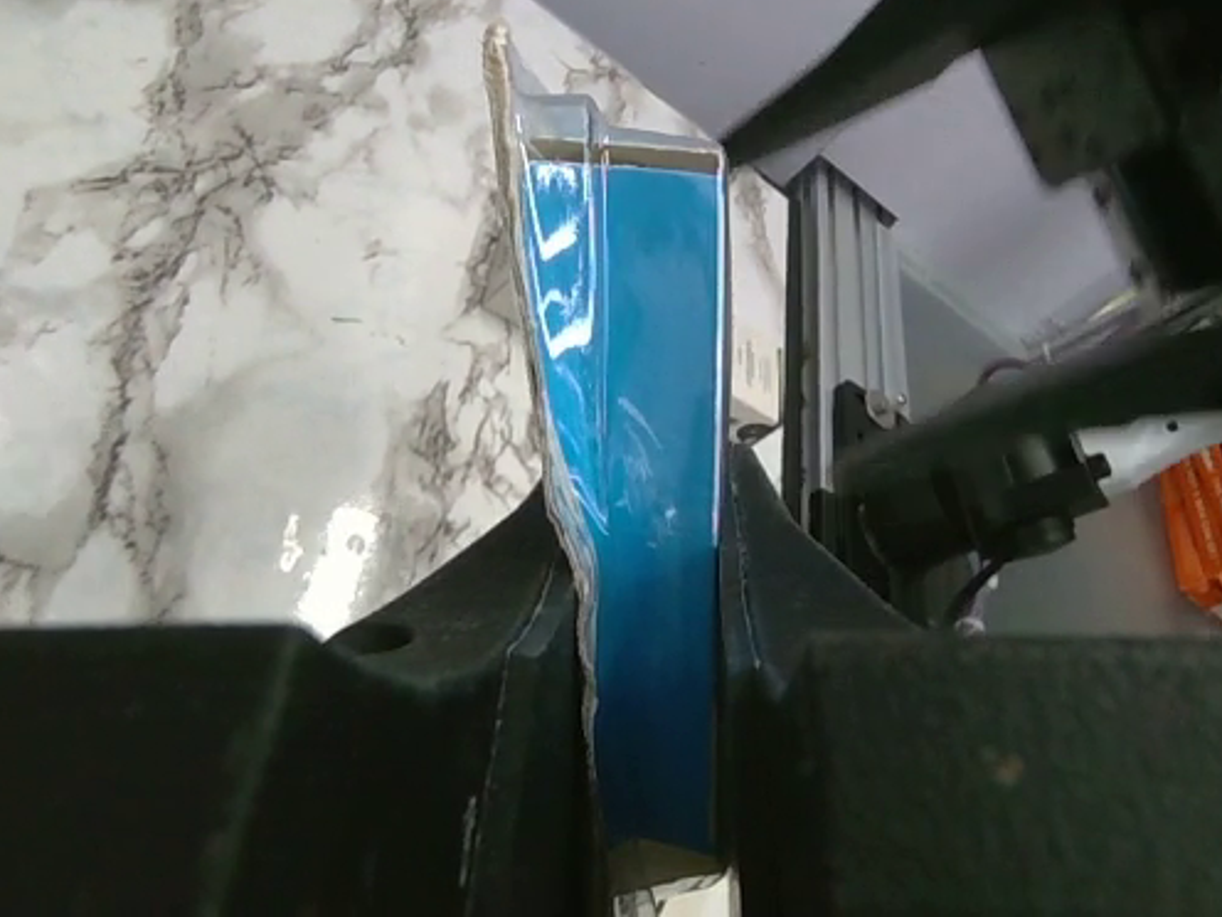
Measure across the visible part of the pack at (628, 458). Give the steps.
Real span ≈ 1.8 cm
Edge pixels: (544, 469), (723, 447)
Span in pixels = sqrt((723 - 544)^2 + (469 - 447)^2) = 180 px
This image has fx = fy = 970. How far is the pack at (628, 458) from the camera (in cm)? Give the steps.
Distance = focal length * real span / span in pixels = 970 * 1.8 / 180 = 9.7 cm
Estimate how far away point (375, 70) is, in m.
0.480
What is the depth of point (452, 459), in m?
0.404
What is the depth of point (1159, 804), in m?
0.030
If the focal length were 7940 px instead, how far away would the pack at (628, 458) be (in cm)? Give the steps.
Distance = focal length * real span / span in pixels = 7940 * 1.8 / 180 = 79.4 cm
